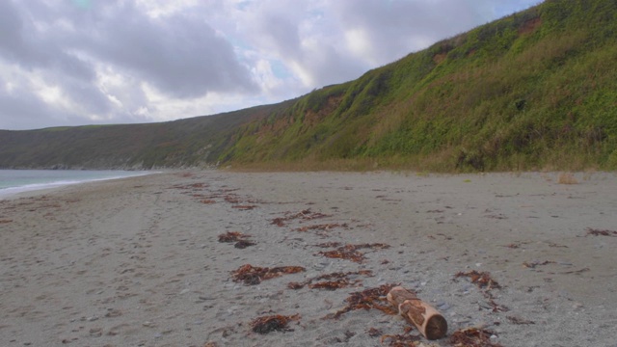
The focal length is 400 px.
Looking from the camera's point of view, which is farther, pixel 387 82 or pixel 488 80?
pixel 387 82

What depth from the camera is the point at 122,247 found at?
6.00 meters

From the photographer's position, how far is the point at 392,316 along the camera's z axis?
3.01 m

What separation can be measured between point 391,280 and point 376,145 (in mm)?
23752

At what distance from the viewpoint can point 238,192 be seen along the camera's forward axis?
47.4 ft

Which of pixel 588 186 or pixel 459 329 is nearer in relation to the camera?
pixel 459 329

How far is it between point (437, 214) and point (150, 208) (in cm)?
734

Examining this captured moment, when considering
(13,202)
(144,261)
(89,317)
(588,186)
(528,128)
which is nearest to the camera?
(89,317)

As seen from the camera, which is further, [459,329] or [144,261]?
[144,261]

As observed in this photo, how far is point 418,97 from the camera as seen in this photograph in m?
27.2

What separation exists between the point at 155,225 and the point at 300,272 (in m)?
4.51

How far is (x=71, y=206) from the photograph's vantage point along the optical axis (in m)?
12.8

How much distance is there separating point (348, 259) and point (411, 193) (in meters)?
6.30

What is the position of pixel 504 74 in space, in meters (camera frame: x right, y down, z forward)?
(10.83, -5.46, 22.22)

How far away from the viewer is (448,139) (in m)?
21.4

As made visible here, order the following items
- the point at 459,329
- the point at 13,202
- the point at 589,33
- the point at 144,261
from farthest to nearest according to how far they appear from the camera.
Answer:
the point at 589,33
the point at 13,202
the point at 144,261
the point at 459,329

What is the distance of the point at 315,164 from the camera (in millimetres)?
29984

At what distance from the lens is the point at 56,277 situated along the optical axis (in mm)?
4609

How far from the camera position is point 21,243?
6.88m

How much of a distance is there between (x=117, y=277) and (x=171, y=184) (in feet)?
59.2

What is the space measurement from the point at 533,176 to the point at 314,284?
1123cm

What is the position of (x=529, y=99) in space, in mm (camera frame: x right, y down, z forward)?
(10619, -3540, 19312)

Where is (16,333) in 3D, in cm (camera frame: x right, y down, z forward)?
(-226, 124, 312)
